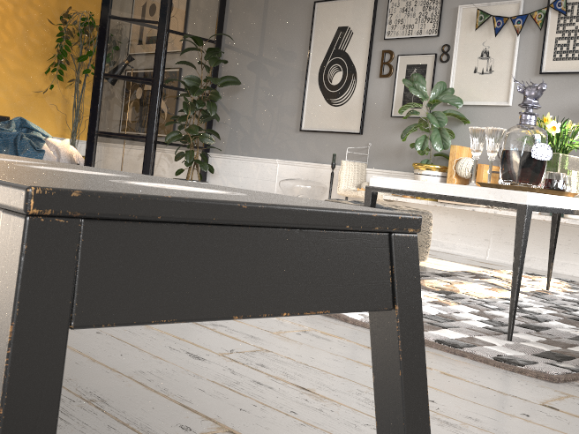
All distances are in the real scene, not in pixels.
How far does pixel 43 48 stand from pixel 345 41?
468 centimetres

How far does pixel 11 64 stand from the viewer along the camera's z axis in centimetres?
974

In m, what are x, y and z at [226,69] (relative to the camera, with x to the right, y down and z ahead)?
(-0.67, -1.58, 8.39)

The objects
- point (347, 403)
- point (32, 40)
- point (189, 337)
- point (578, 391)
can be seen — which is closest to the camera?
point (347, 403)

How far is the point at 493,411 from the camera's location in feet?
5.74

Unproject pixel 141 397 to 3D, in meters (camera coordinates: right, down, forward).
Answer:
(-0.30, 0.36, 1.61)

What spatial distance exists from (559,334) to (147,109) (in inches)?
219

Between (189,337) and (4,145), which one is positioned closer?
(189,337)

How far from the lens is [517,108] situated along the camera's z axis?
5633 millimetres

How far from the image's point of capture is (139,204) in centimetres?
55

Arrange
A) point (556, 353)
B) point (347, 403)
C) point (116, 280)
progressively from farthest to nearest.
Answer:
point (556, 353)
point (347, 403)
point (116, 280)

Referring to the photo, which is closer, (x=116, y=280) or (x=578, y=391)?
(x=116, y=280)

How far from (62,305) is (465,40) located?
5.86 meters

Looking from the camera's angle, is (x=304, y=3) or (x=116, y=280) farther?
(x=304, y=3)

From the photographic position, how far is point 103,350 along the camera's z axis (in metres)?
1.96

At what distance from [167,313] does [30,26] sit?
10.1 m

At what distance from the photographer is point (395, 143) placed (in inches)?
257

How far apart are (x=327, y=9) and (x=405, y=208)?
3.07m

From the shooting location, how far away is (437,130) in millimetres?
5830

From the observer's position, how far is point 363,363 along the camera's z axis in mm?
2082

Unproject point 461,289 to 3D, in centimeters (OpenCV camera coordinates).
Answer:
(81, 34, 363)

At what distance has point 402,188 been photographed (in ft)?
9.52

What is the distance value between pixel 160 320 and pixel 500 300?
10.1 ft
